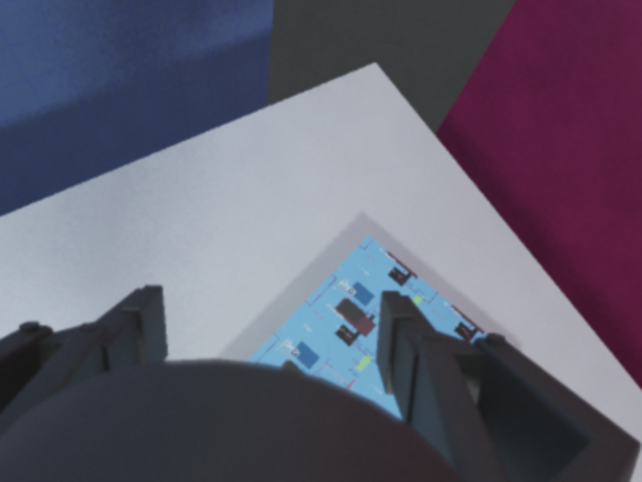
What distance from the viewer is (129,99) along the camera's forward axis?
20.00 inches

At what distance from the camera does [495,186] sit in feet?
1.971

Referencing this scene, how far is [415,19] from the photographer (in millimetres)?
1360

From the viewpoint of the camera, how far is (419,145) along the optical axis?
37.2 centimetres

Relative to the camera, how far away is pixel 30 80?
0.423 metres

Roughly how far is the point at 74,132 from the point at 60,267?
274 mm

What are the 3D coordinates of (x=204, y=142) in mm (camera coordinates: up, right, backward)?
(71, -86, -341)

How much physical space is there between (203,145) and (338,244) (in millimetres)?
122

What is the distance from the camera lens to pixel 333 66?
4.050 feet

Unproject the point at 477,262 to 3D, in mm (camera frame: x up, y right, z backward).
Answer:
(-17, 110, -334)

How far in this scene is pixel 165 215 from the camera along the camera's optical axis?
30.9 centimetres

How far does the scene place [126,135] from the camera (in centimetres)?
54.7

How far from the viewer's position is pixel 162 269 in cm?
29.2

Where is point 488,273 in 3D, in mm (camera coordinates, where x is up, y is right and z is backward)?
(-25, 117, -331)
